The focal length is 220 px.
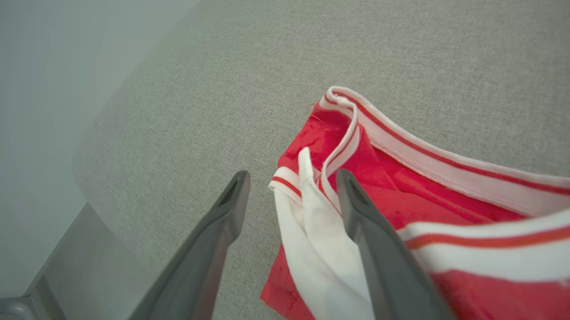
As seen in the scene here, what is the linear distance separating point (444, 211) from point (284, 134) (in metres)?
0.138

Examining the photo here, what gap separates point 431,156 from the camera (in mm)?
157

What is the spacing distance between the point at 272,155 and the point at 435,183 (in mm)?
129

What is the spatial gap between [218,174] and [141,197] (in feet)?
0.372

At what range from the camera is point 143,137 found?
292mm

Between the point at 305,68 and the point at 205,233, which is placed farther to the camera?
the point at 305,68

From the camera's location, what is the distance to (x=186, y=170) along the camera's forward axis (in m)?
0.239

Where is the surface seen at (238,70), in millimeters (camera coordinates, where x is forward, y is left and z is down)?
(274, 57, -112)

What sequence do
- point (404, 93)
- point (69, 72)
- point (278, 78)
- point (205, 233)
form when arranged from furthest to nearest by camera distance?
1. point (69, 72)
2. point (278, 78)
3. point (404, 93)
4. point (205, 233)

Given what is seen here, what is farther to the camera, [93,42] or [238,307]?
[93,42]

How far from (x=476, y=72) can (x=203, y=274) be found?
23.5 cm

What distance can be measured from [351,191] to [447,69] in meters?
0.169

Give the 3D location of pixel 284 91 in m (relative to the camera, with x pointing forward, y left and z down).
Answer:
(0.232, 0.000, -0.071)

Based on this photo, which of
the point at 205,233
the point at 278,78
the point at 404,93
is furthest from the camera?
the point at 278,78

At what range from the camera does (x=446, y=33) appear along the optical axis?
7.86 inches

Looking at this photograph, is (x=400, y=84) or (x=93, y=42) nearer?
(x=400, y=84)

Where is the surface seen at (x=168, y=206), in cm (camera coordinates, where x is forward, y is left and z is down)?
(23.3, 12.4, 5.1)

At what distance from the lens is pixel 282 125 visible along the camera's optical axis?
0.213 meters

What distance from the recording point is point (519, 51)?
0.169m

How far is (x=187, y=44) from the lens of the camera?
0.360m

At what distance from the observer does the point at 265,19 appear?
308mm

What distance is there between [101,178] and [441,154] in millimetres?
402

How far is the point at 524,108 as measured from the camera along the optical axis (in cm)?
14.9
